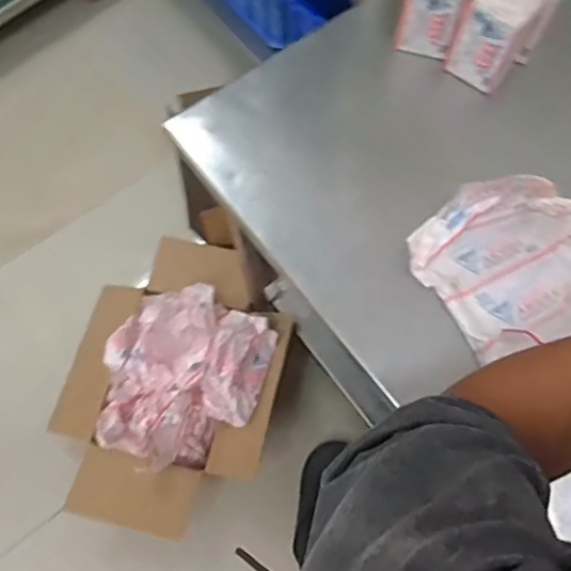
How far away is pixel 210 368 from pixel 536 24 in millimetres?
864

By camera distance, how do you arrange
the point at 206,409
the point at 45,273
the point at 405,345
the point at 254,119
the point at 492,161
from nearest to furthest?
the point at 405,345 → the point at 254,119 → the point at 492,161 → the point at 206,409 → the point at 45,273

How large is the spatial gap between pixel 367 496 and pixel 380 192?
58.0cm

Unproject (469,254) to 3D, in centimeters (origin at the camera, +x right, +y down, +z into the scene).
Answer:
(20.4, -3.6, 66.5)

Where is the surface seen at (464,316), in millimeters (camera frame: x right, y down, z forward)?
(189, 30, 639)

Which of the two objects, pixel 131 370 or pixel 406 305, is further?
pixel 131 370

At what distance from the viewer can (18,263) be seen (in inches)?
81.80

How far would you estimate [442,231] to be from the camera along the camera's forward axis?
2.049 ft

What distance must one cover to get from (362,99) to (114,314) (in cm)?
83.0

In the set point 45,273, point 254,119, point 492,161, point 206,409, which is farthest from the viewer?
point 45,273

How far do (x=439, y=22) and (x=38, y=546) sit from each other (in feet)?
4.71

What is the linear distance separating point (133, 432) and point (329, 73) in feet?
3.00

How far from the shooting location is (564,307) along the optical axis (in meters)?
0.64

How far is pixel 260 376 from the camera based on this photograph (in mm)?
1283

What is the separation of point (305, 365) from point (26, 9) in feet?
4.87

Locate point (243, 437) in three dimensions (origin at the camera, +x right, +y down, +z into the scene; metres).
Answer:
(-0.084, 0.306, 1.297)

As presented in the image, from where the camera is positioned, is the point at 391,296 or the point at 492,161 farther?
the point at 492,161

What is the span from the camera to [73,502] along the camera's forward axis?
1259 mm

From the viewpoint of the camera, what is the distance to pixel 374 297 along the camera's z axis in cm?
65.8

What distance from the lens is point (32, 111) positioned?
2050mm

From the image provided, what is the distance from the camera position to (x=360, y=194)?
2.564 ft

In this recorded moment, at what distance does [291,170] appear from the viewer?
2.405 feet

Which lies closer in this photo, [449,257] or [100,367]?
[449,257]
